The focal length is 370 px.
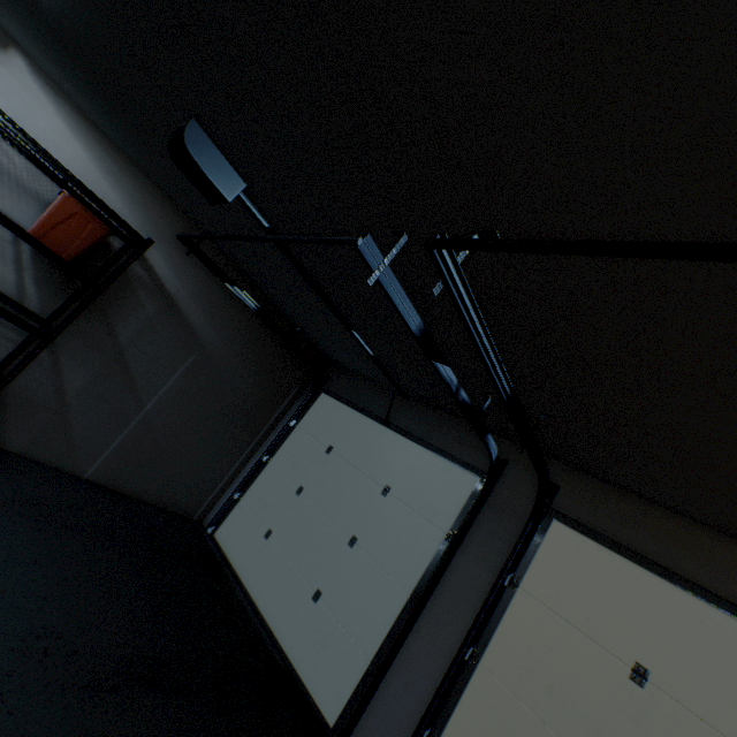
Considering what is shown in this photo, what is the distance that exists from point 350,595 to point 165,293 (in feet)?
10.4

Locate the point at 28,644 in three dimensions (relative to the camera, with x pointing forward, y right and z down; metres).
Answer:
(1.73, -1.59, 1.29)

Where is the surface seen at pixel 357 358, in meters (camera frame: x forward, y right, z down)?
(3.91, -0.12, -0.10)

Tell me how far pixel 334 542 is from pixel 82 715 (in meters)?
1.97

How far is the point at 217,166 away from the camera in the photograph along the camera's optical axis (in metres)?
2.05

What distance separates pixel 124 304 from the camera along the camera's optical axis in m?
3.31

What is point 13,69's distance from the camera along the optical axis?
2533mm

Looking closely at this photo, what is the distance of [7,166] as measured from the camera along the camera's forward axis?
263cm

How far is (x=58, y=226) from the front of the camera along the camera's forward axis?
8.20 ft

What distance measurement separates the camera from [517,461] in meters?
2.96

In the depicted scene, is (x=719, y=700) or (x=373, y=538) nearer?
(x=719, y=700)

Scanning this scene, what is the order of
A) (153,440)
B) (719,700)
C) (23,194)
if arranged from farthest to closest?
(153,440)
(23,194)
(719,700)

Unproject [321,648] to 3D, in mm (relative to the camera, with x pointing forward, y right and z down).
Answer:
(2859, -362, 2176)

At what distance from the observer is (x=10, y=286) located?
2.81 metres

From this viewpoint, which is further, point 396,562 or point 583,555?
point 396,562

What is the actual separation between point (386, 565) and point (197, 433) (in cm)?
247

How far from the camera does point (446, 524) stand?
9.62 feet

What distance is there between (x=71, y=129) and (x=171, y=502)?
3.54 meters

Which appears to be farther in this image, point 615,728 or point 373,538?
point 373,538

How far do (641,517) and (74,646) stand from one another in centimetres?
332

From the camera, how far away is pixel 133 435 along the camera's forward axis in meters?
3.65

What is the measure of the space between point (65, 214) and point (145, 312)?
3.52ft

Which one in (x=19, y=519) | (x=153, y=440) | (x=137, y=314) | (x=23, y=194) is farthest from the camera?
(x=153, y=440)
